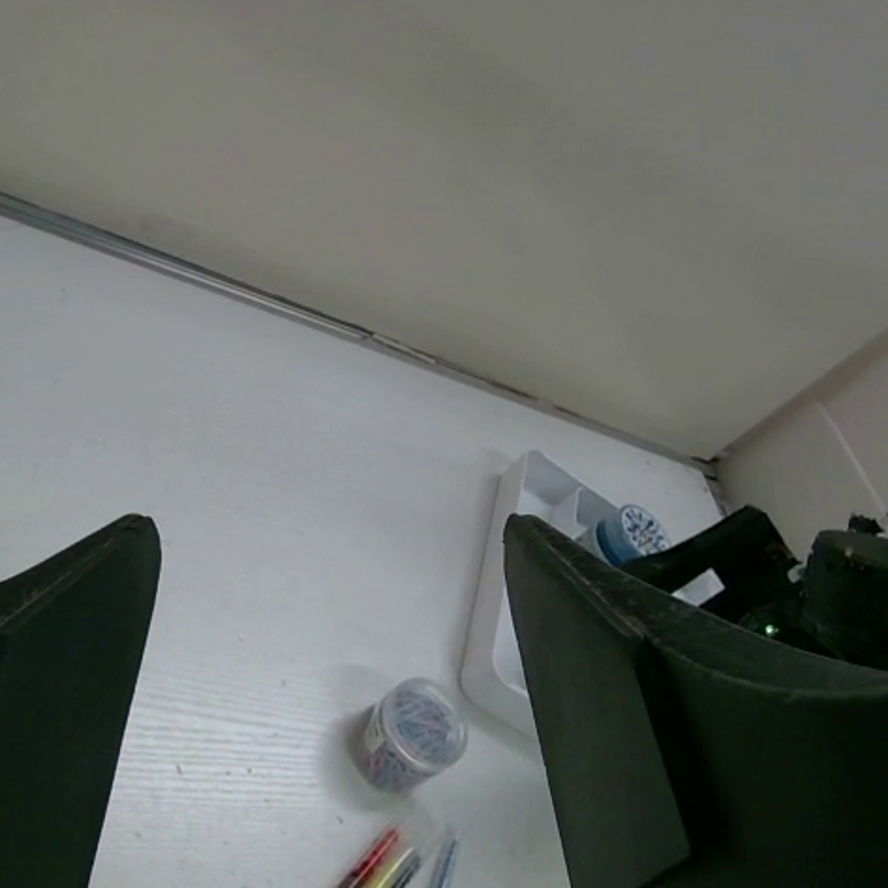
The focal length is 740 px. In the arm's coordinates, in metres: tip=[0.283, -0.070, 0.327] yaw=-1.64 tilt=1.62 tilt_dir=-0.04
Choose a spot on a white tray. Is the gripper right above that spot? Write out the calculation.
White tray: pixel (505, 689)
Going straight down, the gripper lands at: (31, 864)
Error right in the picture ≈ 0.285 m
Error up in the picture ≈ 0.137 m
Picture right, in the arm's axes = (cos(yaw), sin(yaw)) = (cos(-1.64), sin(-1.64)) = (-0.069, -0.998)
Picture up, in the arm's axes = (-sin(yaw), cos(yaw)) = (0.998, -0.069)
Move = error right · picture right + error up · picture up = 0.285 · (-0.069, -0.998) + 0.137 · (0.998, -0.069) = (0.117, -0.294) m
New position = tip + move = (0.283, -0.070) + (0.117, -0.294) = (0.400, -0.364) m
Distance to move = √(0.117² + (-0.294)²) = 0.316 m
Lined up (within 0.02 m)? 0.316 ≥ 0.02, so no
